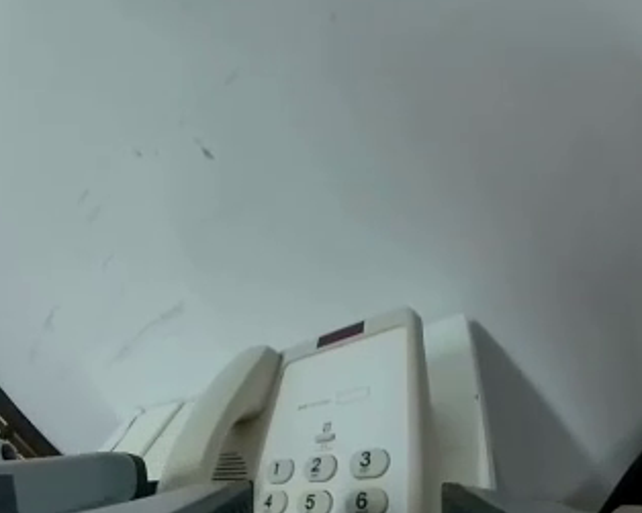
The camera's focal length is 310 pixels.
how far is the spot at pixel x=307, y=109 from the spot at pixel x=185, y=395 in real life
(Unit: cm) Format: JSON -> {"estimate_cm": 48.3}
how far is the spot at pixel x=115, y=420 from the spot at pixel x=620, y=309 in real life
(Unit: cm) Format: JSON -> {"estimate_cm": 99.7}
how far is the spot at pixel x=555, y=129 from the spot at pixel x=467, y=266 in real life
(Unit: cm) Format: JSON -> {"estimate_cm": 14.2}
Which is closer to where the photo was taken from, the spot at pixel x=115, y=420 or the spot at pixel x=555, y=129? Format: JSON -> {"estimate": "spot at pixel x=555, y=129"}
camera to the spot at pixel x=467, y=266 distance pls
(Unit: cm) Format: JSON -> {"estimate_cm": 27.5}
